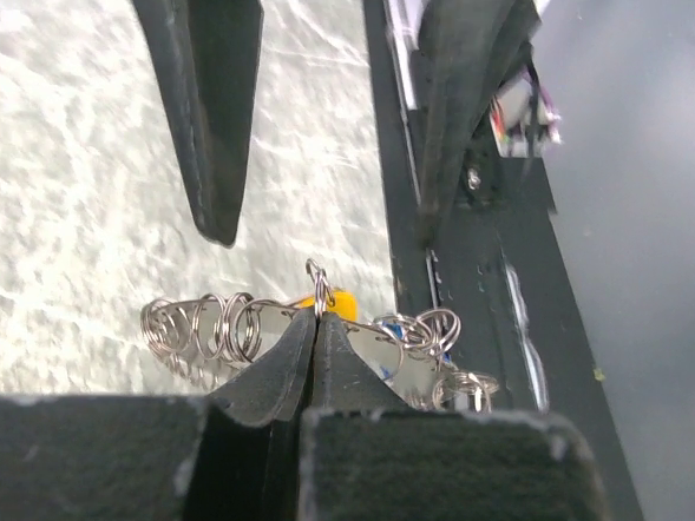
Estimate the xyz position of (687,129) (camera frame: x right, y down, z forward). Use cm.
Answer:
(35.3, -13.7, 48.3)

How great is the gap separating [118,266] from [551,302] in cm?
36.9

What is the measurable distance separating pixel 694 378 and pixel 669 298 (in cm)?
6.8

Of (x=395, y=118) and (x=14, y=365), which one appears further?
(x=395, y=118)

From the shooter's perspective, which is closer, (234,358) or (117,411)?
(117,411)

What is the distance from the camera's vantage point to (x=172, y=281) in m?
0.39

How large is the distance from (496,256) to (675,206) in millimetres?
189

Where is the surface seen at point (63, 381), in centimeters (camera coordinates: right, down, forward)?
(-21.8, 9.3, 34.6)

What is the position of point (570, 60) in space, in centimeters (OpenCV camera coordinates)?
(25.1, -22.5, 52.3)

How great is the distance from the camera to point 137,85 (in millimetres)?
484

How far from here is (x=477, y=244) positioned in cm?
41.2

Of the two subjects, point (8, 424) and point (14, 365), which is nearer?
point (8, 424)

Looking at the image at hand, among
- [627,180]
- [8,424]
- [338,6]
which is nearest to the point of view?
[8,424]

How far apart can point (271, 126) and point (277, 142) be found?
0.02 meters

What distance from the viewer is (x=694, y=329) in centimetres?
38.4

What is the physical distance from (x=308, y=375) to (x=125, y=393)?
0.31 meters

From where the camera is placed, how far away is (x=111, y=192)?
0.42 m

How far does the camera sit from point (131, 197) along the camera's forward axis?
0.42 metres

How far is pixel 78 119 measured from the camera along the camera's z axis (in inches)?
18.13

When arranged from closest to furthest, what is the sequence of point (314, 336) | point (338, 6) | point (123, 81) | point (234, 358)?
point (314, 336), point (234, 358), point (123, 81), point (338, 6)

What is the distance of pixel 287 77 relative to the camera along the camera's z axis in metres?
0.50

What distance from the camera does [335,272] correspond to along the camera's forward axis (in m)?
0.40

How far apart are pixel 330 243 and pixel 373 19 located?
0.31 m
